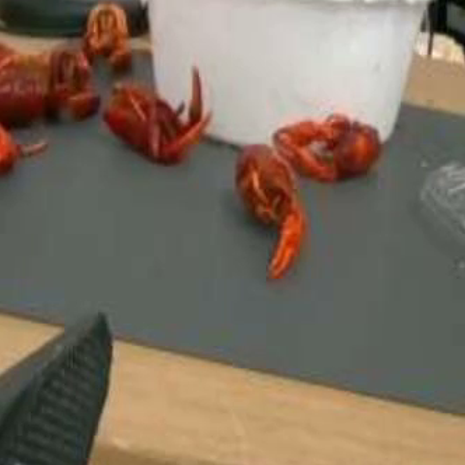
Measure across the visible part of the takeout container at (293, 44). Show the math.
Actual span ~ 17.9 cm
Endpoints: (151, 27), (409, 59)
Apparent span = sqrt((409 - 151)**2 + (59 - 27)**2) = 260 px
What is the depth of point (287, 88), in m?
0.443
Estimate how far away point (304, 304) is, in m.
0.323
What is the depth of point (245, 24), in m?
0.428
